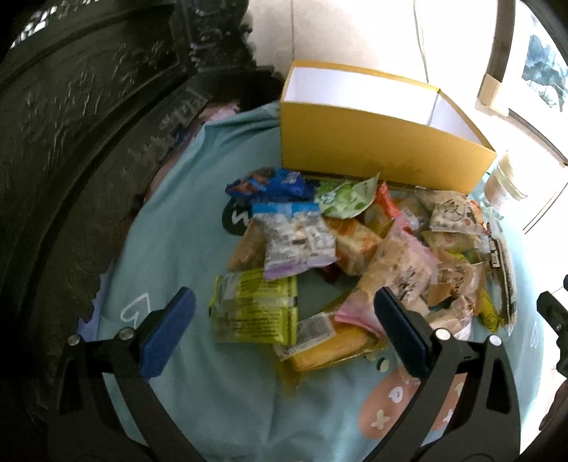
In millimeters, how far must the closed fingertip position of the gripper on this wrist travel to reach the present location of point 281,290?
49

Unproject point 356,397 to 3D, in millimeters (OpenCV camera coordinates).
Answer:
(71, 164, 153)

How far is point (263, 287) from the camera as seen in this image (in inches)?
7.07

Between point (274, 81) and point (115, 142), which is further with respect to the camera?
point (274, 81)

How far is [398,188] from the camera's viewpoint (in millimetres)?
289

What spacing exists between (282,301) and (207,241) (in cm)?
13.5

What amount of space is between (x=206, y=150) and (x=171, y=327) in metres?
0.326

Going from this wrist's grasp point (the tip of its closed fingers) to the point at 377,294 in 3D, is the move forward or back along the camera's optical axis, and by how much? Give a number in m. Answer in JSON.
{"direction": "back", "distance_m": 0.029}

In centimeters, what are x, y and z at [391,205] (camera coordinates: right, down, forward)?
(11.8, -2.3, 21.8)

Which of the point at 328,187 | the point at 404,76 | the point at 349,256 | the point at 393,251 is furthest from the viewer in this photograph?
the point at 404,76

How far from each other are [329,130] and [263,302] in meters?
0.196

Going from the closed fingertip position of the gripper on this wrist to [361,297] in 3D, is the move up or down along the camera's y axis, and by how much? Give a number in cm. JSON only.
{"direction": "down", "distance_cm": 2.2}

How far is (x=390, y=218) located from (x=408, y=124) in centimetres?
11.3

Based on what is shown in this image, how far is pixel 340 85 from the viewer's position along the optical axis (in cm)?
36.3

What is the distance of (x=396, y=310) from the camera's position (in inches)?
3.23

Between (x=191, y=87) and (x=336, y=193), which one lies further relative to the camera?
(x=191, y=87)

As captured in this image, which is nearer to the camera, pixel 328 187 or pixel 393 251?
pixel 393 251

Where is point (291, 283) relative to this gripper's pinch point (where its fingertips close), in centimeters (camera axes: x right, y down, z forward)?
(0.7, 1.4, 4.9)

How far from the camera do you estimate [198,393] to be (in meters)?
0.157

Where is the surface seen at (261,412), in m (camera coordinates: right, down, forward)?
(-0.021, 0.174, 0.149)

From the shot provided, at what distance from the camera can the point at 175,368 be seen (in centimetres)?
17.0

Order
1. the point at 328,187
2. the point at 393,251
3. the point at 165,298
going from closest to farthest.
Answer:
1. the point at 393,251
2. the point at 165,298
3. the point at 328,187

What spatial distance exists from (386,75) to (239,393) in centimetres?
54.3

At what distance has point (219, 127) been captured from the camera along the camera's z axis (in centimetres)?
34.1

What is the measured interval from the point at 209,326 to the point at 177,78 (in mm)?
421

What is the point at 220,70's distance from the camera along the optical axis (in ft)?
1.109

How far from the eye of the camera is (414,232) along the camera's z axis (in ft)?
0.771
